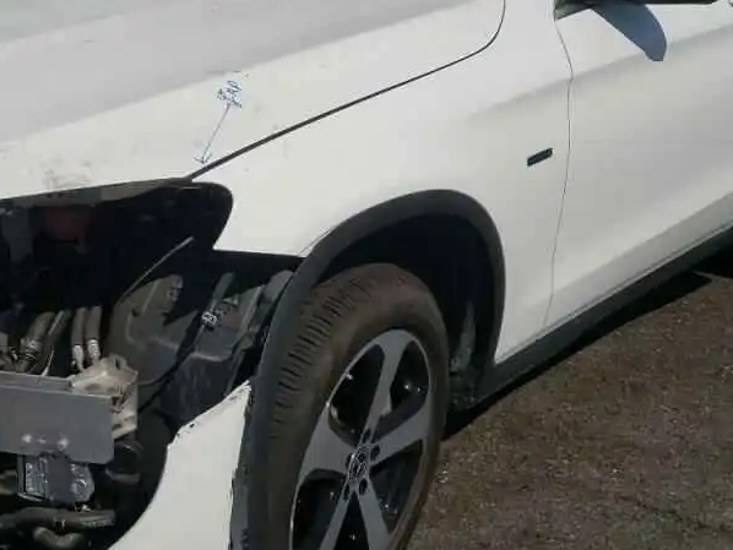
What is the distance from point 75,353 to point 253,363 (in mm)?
330

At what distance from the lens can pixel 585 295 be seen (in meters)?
3.71

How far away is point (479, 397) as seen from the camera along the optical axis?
337cm

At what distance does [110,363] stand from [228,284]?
0.27m

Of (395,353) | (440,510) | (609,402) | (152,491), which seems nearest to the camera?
(152,491)

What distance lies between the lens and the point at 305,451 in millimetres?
2630

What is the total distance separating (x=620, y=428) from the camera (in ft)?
14.0

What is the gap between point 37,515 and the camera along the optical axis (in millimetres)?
2365

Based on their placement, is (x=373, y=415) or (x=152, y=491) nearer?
(x=152, y=491)

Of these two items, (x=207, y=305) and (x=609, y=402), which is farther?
(x=609, y=402)

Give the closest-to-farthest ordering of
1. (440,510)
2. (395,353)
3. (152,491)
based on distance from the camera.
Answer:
(152,491) < (395,353) < (440,510)

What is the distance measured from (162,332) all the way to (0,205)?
415mm

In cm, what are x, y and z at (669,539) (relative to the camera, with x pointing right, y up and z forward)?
(79, -69, 362)

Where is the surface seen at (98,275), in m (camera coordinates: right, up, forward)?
(-0.51, 0.00, 2.52)

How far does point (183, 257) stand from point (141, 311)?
129mm

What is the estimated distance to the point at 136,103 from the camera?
2.45 m

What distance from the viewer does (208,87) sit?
2542 mm

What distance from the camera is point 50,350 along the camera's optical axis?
8.16ft

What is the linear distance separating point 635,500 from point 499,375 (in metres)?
0.68

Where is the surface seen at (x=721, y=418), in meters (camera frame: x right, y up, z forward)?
(1.11, -0.45, 4.37)

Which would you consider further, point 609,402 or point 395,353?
point 609,402

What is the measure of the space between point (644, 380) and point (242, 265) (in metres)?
2.42

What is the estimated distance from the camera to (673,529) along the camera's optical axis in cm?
367
